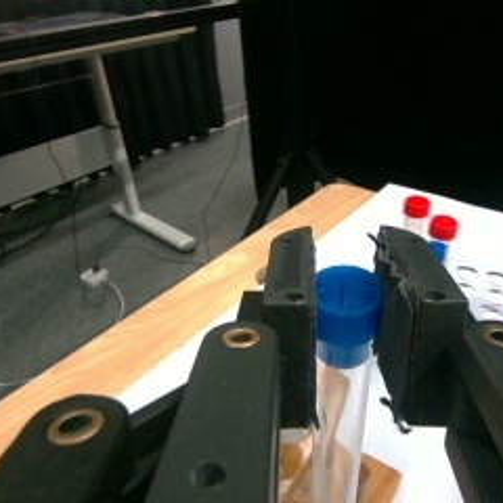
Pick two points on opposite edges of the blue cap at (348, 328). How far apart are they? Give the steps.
Physical size ≈ 2.1 cm
Edge pixels: (348, 267), (348, 367)
Size in the image = 367 - 267 = 100 px
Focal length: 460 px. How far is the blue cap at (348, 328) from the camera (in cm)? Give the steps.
Distance from the camera = focal length × physical size / size in the image = 460 × 2.1 / 100 = 9.7 cm
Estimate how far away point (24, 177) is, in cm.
152.5
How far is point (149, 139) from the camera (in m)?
2.32
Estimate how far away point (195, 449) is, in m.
0.05
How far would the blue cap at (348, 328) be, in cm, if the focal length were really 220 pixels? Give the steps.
Distance from the camera = focal length × physical size / size in the image = 220 × 2.1 / 100 = 4.6 cm
